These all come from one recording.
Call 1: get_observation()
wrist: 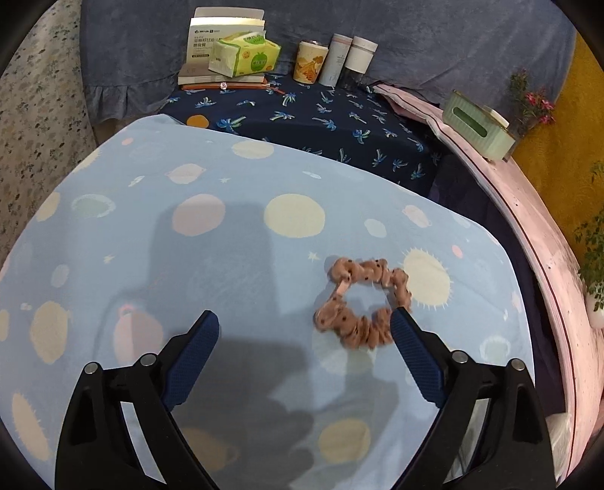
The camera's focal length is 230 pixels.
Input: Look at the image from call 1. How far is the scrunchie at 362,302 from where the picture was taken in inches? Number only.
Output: 7
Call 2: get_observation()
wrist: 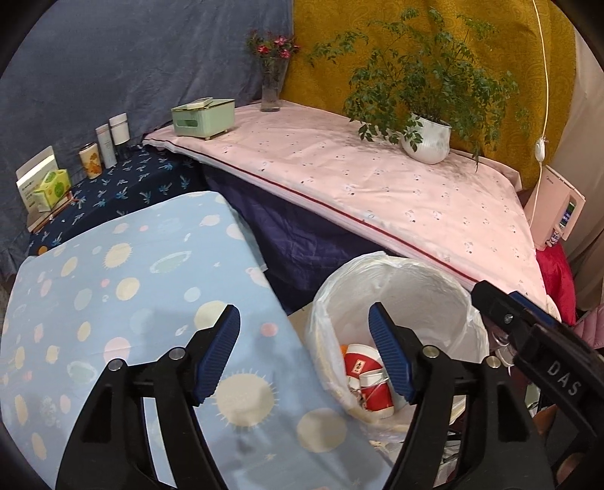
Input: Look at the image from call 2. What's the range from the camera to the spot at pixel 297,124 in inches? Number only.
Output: 31
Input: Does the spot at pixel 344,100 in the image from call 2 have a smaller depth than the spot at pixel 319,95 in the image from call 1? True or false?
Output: False.
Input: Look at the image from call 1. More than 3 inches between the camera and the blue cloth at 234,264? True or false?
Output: True.
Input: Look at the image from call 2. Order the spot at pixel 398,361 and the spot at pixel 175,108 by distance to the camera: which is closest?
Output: spot at pixel 398,361
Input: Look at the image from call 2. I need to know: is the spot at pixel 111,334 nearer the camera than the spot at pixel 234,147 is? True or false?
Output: True.
